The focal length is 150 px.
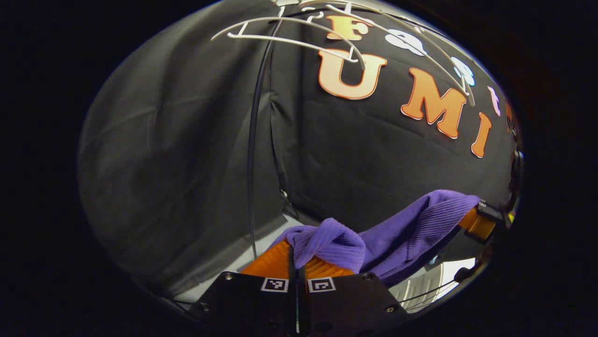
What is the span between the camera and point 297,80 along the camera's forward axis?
682 millimetres

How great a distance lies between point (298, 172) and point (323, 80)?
2.109 feet

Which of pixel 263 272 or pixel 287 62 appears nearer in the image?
pixel 263 272

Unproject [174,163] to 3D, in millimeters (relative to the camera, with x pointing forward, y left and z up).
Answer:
(400, 447, 29)

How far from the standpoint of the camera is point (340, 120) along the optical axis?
2.415 feet

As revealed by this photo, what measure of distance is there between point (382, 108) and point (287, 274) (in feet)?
2.760

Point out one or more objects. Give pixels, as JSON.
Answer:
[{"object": "purple ribbed-knit garment", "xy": [402, 229]}]

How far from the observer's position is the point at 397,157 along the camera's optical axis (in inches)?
27.46

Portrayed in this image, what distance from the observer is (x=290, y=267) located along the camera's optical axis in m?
0.088

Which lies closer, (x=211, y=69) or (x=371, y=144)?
(x=211, y=69)

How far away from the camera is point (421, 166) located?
0.661 meters

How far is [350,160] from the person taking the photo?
2.638ft

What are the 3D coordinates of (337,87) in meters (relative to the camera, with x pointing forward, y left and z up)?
(0.662, -0.209, 0.503)

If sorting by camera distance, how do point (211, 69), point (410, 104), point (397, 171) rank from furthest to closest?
point (397, 171) → point (410, 104) → point (211, 69)

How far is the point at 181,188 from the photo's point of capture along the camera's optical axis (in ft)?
1.471

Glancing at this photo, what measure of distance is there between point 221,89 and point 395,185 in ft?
3.467

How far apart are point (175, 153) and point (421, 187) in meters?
1.267

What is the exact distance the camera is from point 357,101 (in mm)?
666
